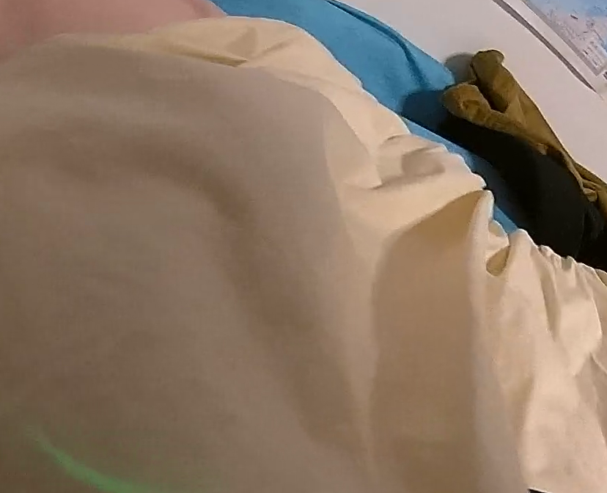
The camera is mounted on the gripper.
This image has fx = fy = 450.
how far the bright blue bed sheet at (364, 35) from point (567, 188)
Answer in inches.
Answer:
7.9
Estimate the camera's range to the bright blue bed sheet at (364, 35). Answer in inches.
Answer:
13.6
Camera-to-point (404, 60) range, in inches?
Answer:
14.3
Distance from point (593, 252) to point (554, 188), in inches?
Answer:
2.9
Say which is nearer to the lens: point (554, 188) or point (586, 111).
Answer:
point (554, 188)
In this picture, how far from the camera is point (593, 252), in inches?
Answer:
12.6
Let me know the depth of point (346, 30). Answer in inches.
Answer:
13.3
